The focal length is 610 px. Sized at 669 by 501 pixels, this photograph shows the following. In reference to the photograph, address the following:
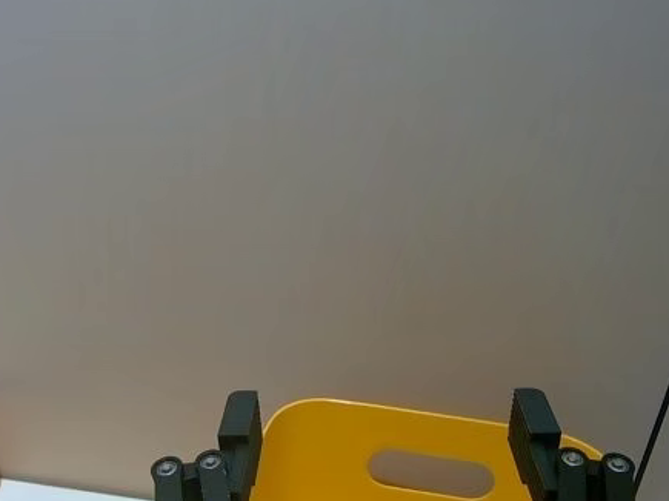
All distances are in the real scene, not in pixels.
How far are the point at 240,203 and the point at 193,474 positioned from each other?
8.73 inches

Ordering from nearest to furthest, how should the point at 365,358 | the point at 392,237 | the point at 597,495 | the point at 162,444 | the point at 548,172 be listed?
the point at 597,495 → the point at 548,172 → the point at 392,237 → the point at 365,358 → the point at 162,444

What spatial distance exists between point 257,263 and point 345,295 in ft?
0.182

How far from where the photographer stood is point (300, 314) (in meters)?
0.371

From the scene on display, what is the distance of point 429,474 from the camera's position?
0.390m

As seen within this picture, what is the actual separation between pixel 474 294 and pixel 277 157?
13.7 centimetres

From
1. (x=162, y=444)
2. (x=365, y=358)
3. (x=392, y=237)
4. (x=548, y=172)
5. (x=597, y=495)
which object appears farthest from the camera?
(x=162, y=444)

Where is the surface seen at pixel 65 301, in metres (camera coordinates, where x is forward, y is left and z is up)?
(0.390, 0.173, -0.034)

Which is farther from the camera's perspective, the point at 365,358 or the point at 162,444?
the point at 162,444

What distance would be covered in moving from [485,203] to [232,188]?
14.1 cm

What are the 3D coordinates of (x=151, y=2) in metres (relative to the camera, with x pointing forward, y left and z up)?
(0.318, 0.093, 0.127)

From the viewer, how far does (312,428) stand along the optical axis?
36.8 centimetres

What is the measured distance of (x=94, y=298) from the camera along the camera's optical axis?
38.6cm

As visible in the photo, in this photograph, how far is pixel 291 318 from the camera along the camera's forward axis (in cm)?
37.2

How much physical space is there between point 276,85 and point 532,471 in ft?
0.790

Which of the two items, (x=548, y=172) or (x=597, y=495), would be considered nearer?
(x=597, y=495)

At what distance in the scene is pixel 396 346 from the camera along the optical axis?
370 mm

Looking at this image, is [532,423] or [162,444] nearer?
[532,423]

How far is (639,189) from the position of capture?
31.7 centimetres

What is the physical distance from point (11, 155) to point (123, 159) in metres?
0.069

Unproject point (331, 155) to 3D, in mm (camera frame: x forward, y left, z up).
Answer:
(334, 2, 51)

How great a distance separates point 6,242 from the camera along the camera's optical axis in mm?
380

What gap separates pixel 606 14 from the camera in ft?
0.956
